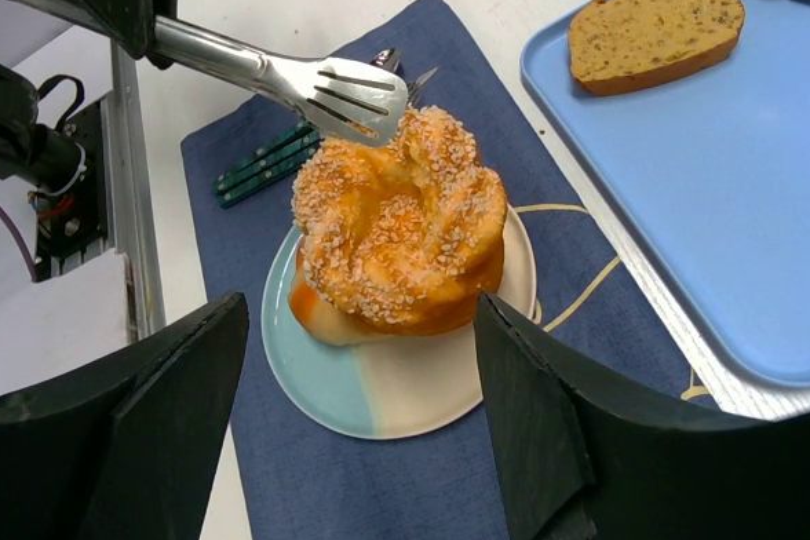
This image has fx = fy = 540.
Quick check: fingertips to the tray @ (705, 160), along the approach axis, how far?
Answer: 179 mm
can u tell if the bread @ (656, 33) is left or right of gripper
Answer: right
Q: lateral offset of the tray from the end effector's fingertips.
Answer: right: 213 mm
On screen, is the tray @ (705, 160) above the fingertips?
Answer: yes
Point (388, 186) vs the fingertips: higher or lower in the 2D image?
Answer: higher
